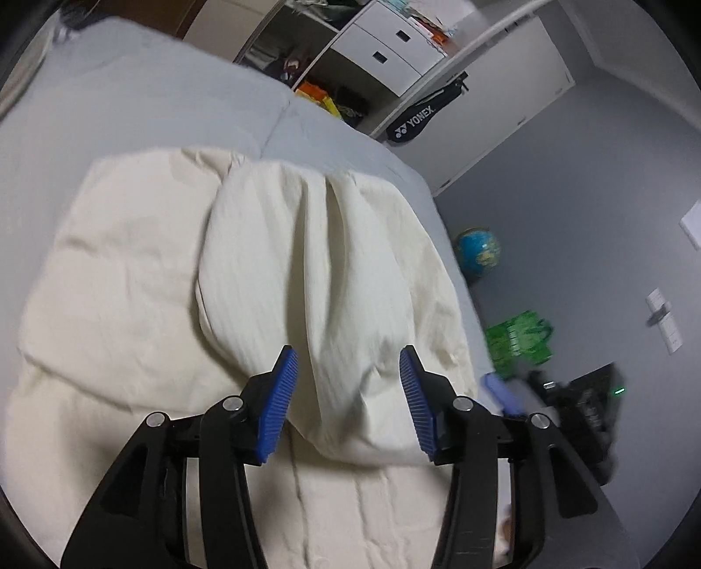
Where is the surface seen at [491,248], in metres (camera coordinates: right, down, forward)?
(0.828, -0.226, 1.416)

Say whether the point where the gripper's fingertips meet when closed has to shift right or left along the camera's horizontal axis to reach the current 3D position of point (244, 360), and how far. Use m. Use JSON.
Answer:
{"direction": "left", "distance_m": 0.071}

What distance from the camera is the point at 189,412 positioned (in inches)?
5.99

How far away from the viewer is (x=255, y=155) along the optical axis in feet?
1.343

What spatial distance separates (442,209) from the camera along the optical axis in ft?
7.359

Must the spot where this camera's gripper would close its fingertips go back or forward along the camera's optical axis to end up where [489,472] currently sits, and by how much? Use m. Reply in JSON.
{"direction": "back", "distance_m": 0.082}

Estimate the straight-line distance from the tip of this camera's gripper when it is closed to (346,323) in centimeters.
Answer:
3.2

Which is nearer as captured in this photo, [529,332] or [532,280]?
[529,332]

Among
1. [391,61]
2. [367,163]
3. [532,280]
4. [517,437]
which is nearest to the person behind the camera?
[517,437]

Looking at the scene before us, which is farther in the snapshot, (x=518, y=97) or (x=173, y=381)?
(x=518, y=97)

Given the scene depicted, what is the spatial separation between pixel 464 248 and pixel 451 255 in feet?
2.675

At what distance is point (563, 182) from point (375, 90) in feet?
4.823

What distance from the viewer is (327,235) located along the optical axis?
0.192 metres

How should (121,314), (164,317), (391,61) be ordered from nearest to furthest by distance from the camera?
(121,314)
(164,317)
(391,61)

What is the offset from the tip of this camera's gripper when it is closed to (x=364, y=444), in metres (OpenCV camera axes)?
(0.008, 0.058, 0.008)

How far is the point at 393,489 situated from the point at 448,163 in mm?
2369

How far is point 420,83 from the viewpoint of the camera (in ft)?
3.679

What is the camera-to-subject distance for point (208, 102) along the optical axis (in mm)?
399

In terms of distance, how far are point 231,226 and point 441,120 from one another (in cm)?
207.2

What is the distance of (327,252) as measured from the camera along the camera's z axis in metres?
0.186

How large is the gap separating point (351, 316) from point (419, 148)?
83.72 inches

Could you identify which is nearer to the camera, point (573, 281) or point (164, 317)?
point (164, 317)

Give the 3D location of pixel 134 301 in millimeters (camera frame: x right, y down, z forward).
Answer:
(-165, 11, 156)

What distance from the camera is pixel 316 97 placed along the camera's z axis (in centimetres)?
130.2

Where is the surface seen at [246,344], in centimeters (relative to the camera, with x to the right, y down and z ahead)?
(-7.0, 3.8, 16.7)

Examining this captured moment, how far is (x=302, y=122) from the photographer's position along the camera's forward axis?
614 mm

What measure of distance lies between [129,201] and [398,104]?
4.759ft
